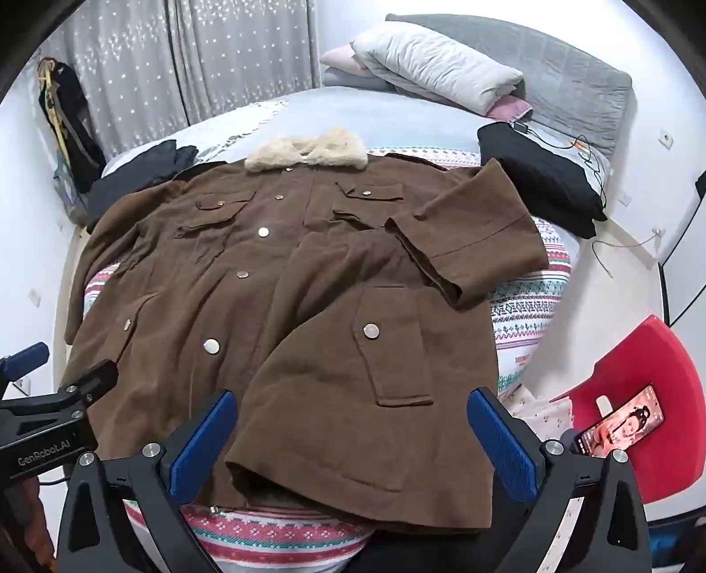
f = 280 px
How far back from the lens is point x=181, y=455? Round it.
6 centimeters.
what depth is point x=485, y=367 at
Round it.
23 centimeters.
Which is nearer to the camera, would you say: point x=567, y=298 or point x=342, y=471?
Point x=342, y=471.
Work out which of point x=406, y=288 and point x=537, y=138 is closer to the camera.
Point x=406, y=288.
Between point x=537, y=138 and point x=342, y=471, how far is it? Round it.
131 centimeters.
